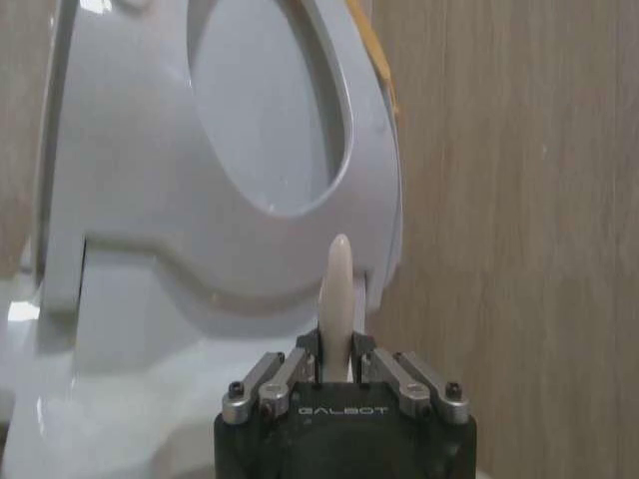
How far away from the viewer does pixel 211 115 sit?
0.367 m

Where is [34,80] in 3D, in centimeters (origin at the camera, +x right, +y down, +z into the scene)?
(-42.2, -17.9, 47.5)

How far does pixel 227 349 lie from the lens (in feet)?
1.117

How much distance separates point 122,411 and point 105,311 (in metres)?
0.063

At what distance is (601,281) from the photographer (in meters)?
0.489

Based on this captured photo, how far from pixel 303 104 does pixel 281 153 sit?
0.074 metres

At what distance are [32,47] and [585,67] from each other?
2.871 feet

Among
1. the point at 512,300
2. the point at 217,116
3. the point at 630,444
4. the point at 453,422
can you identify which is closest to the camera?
the point at 453,422

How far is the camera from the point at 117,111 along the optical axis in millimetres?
252

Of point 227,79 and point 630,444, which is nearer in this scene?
point 227,79

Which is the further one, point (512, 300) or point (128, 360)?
point (512, 300)

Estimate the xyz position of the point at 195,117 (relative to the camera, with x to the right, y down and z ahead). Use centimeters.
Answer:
(-11.2, -8.3, 28.6)

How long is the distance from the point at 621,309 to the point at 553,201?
15.9 cm

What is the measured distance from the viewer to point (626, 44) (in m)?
0.497

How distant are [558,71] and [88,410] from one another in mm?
757

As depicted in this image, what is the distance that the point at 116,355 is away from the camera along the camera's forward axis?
0.267 metres

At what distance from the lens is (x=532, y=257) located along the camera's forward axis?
1.865 feet

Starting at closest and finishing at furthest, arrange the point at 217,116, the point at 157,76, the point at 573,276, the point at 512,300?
the point at 157,76
the point at 217,116
the point at 573,276
the point at 512,300

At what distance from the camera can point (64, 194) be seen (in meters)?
0.238

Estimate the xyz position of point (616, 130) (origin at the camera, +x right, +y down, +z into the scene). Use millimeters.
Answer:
(464, -131, 495)

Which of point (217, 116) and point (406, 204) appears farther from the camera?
point (406, 204)

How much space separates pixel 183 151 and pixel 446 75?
672 mm

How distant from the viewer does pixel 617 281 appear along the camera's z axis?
1.558ft
